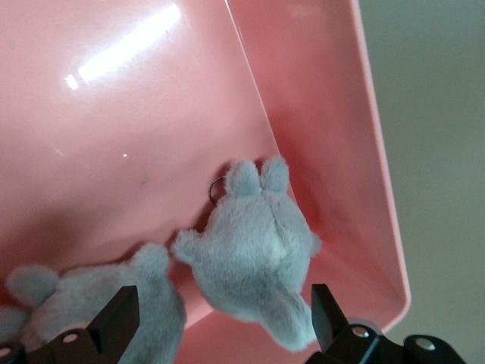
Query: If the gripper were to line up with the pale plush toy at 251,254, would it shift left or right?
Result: Right.
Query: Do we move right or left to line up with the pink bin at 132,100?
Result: Left.
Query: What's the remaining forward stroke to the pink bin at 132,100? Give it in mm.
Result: 37 mm.
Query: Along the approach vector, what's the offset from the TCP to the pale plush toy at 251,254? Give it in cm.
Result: 1.9 cm.
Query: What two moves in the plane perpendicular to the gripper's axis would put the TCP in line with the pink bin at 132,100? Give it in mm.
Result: Left by 60 mm and up by 109 mm.
